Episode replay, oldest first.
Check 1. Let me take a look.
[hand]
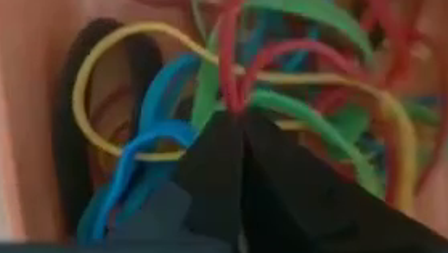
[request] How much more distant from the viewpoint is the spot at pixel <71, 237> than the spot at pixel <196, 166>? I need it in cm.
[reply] roughly 5.8 cm
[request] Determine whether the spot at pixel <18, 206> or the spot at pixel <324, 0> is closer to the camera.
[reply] the spot at pixel <18, 206>
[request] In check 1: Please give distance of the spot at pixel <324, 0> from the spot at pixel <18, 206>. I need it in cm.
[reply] roughly 9.9 cm
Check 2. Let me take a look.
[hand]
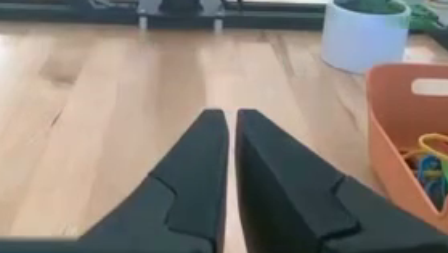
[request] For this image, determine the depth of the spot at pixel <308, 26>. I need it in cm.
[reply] roughly 76.8 cm
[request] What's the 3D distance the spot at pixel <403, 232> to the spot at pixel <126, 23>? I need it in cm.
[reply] roughly 72.2 cm
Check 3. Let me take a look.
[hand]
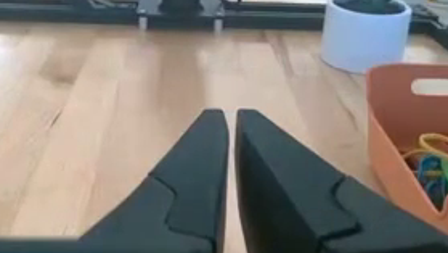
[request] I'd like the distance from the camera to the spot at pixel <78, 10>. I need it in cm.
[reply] roughly 73.8 cm
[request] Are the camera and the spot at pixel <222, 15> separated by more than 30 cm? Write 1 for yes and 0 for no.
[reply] 1
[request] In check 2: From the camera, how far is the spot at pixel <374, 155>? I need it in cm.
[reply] roughly 42.7 cm
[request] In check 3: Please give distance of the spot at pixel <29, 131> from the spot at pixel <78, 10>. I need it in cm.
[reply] roughly 32.4 cm
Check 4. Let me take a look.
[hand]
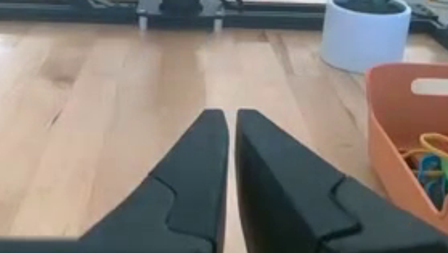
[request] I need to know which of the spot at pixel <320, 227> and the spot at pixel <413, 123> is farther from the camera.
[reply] the spot at pixel <413, 123>
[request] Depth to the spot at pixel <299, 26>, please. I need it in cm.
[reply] roughly 76.7 cm
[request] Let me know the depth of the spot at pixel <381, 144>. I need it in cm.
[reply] roughly 40.7 cm
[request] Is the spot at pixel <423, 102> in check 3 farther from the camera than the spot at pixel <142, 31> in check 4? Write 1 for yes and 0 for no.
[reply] 0
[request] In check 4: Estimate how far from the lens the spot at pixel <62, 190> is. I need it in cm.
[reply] roughly 39.4 cm
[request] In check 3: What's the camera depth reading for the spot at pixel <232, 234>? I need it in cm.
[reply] roughly 36.9 cm
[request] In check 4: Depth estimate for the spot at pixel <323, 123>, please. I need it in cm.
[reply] roughly 52.4 cm
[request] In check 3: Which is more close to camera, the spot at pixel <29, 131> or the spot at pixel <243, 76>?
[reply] the spot at pixel <29, 131>
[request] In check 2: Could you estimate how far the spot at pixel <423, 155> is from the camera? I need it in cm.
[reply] roughly 40.9 cm
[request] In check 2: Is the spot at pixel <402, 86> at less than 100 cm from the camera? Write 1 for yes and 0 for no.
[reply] 1
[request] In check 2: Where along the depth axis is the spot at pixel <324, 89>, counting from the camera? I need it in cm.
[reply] roughly 59.5 cm
